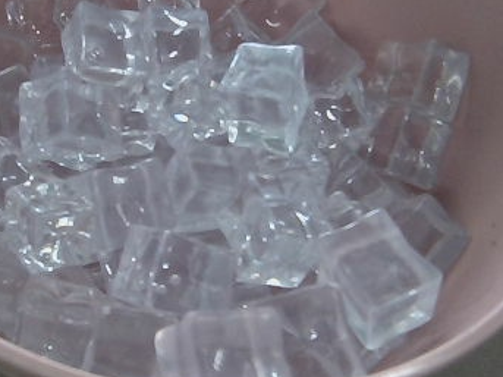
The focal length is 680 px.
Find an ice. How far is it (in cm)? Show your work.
Location: (216, 352)
Opposite edges: (158, 356), (282, 349)
Size in pixels = sqrt((282 - 158)**2 + (356 - 349)**2) = 124 px
True size ~ 2.8 cm
Depth = focal length * true size / size in pixels = 680 * 2.8 / 124 = 15.4 cm
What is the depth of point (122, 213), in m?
0.187
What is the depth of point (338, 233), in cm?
17.7
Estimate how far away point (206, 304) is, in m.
0.172
